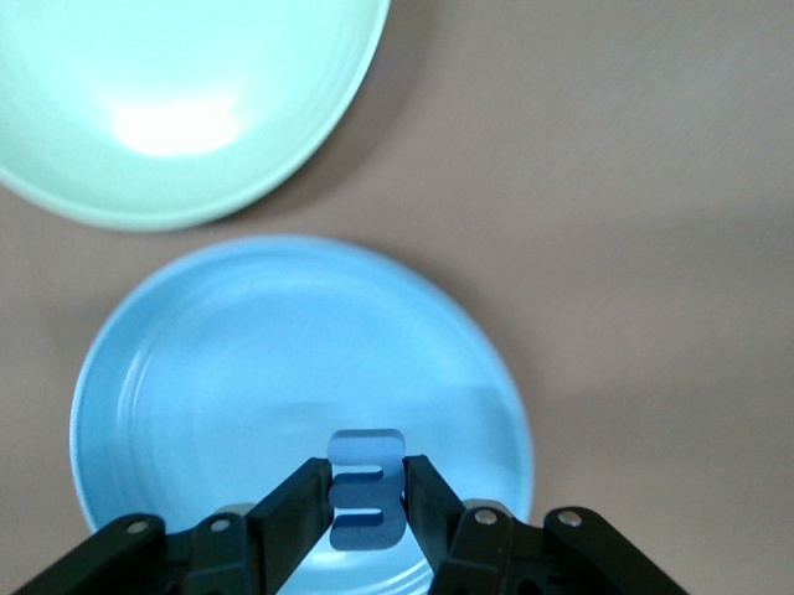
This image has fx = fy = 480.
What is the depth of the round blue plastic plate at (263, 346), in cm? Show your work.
Actual size ≈ 18.7 cm
Edge pixels: (76, 390), (507, 373)
Size in pixels = sqrt((507 - 76)^2 + (390 - 373)^2) = 431 px
Distance = focal length * actual size / size in pixels = 480 * 18.7 / 431 = 20.8 cm
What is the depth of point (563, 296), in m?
0.21
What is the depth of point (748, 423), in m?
0.21
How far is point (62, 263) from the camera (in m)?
0.23
